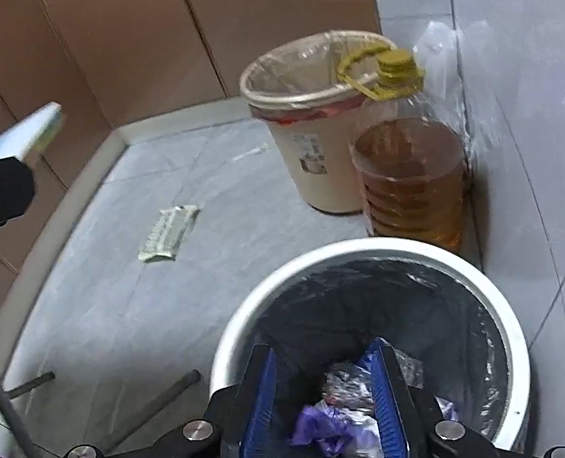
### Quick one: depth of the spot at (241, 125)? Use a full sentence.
Measured from the camera, the spot at (241, 125) is 1098 millimeters away.

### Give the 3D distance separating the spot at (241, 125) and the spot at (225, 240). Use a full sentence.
A straight line from the spot at (241, 125) to the spot at (225, 240) would be 445 millimeters long.

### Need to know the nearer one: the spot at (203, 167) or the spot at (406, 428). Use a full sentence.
In the depth comparison of the spot at (203, 167) and the spot at (406, 428), the closer one is the spot at (406, 428).

